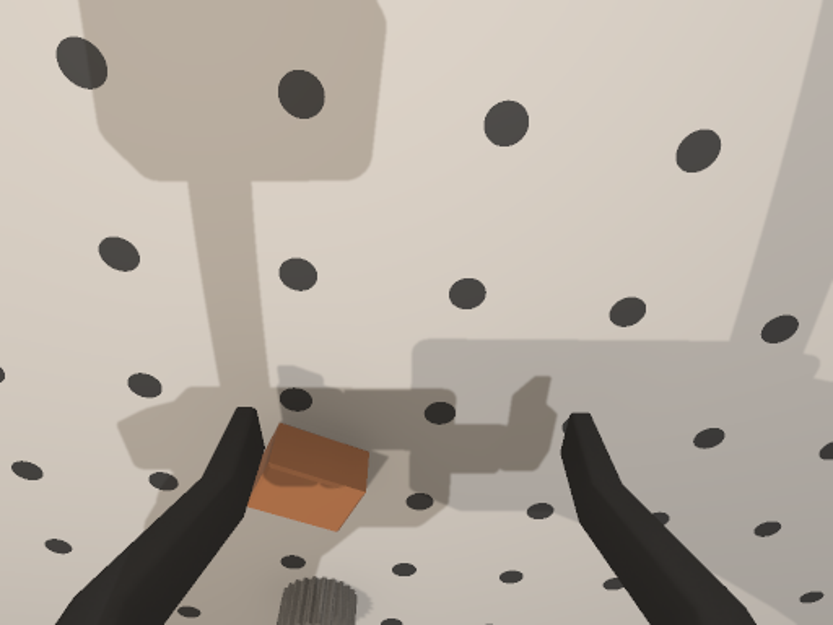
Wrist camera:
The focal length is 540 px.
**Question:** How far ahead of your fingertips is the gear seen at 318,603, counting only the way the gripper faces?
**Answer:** 8mm

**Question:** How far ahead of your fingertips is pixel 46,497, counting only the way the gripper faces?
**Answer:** 18mm

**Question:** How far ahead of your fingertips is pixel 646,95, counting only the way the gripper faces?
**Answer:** 24mm

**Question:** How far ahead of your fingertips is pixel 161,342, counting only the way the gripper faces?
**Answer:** 21mm

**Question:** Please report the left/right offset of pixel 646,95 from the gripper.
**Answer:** right 53mm

